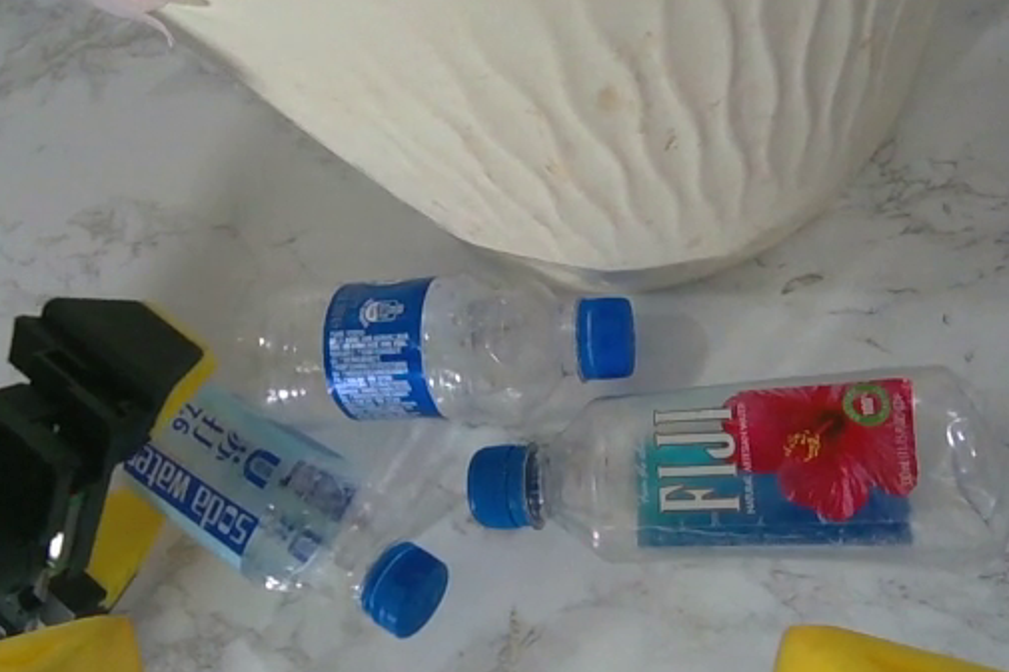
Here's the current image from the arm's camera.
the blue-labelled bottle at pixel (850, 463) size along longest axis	16 cm
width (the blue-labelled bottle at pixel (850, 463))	5 cm
